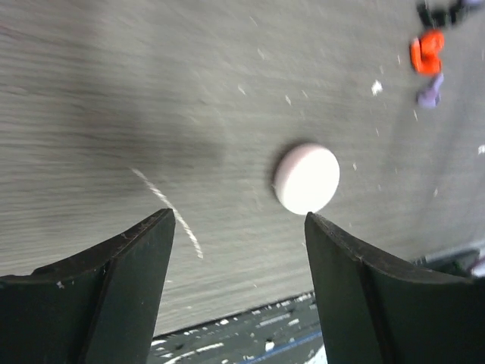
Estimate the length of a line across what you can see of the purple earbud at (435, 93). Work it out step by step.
Actual size ~ 1.5 cm
Endpoints: (427, 85), (440, 98)
Size in pixels = sqrt((440 - 427)**2 + (98 - 85)**2) = 18 px
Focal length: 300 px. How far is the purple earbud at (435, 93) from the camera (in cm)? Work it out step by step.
Depth = focal length * actual size / size in pixels = 300 * 1.5 / 18 = 25.0 cm
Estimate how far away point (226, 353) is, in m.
0.256
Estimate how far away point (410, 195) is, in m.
0.309
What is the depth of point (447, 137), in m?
0.302
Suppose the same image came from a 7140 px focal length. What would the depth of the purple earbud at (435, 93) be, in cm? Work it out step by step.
Depth = focal length * actual size / size in pixels = 7140 * 1.5 / 18 = 595.0 cm
